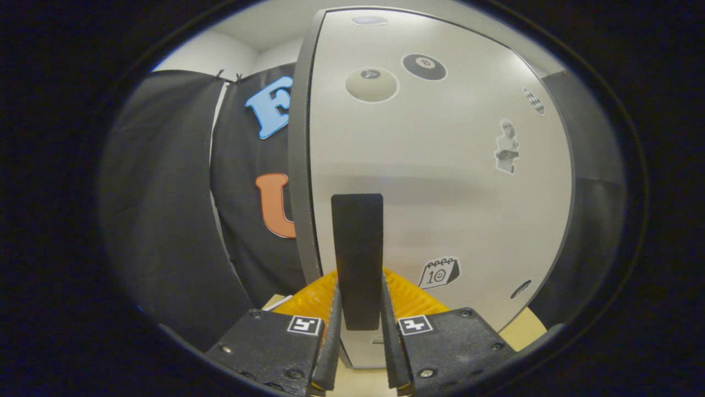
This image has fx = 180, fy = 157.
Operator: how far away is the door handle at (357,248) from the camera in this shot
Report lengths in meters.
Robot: ~0.108 m.
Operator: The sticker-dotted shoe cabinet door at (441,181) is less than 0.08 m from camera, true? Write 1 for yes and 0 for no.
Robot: 0
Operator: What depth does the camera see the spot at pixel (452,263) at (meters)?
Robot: ~0.160 m.
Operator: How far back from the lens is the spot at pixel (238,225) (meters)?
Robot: ~0.696 m.
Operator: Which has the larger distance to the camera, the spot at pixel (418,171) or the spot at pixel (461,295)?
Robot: The spot at pixel (461,295).
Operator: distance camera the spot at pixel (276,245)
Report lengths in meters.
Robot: ~0.705 m.
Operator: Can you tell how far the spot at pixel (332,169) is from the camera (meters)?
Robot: ~0.150 m.
